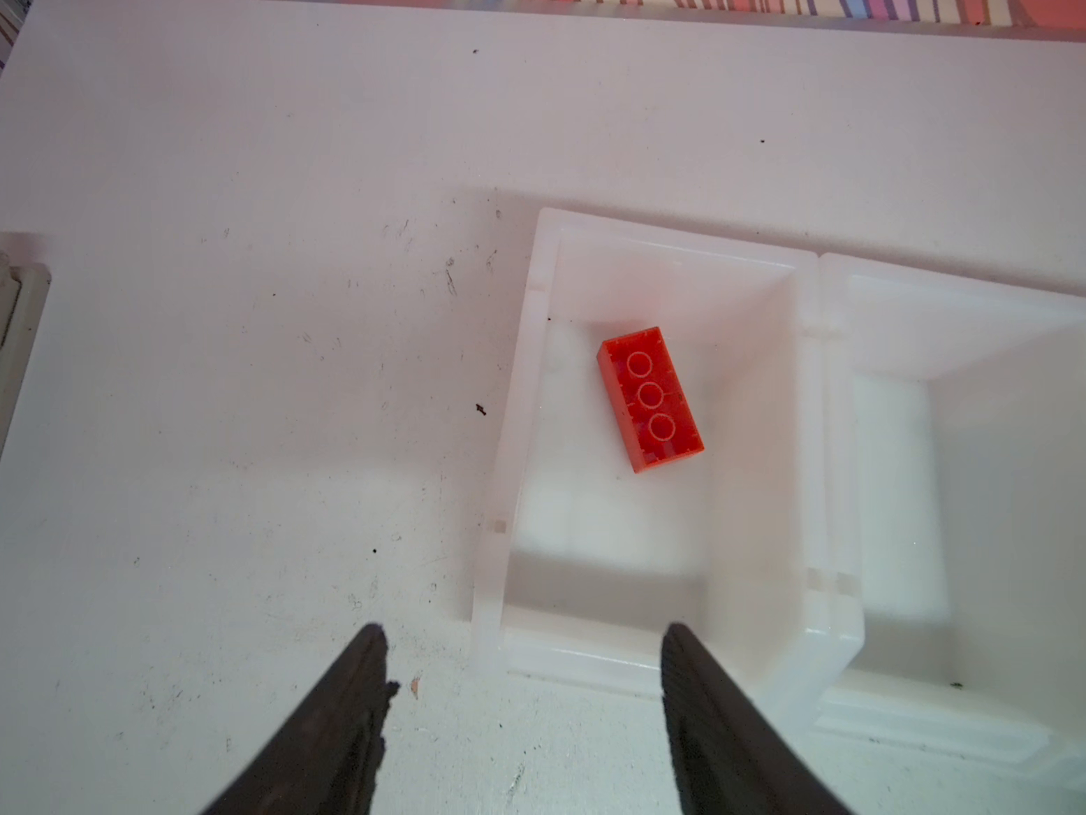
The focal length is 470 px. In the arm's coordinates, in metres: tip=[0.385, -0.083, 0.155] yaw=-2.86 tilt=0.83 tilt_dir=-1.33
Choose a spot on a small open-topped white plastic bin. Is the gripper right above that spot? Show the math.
Small open-topped white plastic bin: at (505, 440)
Where the gripper would land: (508, 620)
Offset right in the picture ≈ -0.003 m
Offset up in the picture ≈ 0.059 m
Picture right, in the arm's axes = (cos(yaw), sin(yaw)) = (cos(-2.86), sin(-2.86)) = (-0.961, -0.278)
Picture up, in the arm's axes = (-sin(yaw), cos(yaw)) = (0.278, -0.961)
Move = offset right · picture right + offset up · picture up = -0.003 · (-0.961, -0.278) + 0.059 · (0.278, -0.961) = (0.019, -0.056) m
Target = tip + move = (0.385, -0.083) + (0.019, -0.056) = (0.404, -0.139) m
Distance to move = √(0.019² + (-0.056)²) = 0.059 m
Lined up (within 0.02 m)? 0.059 ≥ 0.02, so no
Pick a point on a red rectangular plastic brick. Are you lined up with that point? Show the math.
Red rectangular plastic brick: at (649, 400)
Where the gripper would land: (508, 620)
Offset right in the picture ≈ 0.073 m
Offset up in the picture ≈ 0.092 m
Picture right, in the arm's axes = (cos(yaw), sin(yaw)) = (cos(-2.86), sin(-2.86)) = (-0.961, -0.278)
Picture up, in the arm's axes = (-sin(yaw), cos(yaw)) = (0.278, -0.961)
Move = offset right · picture right + offset up · picture up = 0.073 · (-0.961, -0.278) + 0.092 · (0.278, -0.961) = (-0.045, -0.109) m
Target = tip + move = (0.385, -0.083) + (-0.045, -0.109) = (0.340, -0.192) m
Distance to move = √((-0.045)² + (-0.109)²) = 0.118 m
Lined up (within 0.02 m)? 0.118 ≥ 0.02, so no
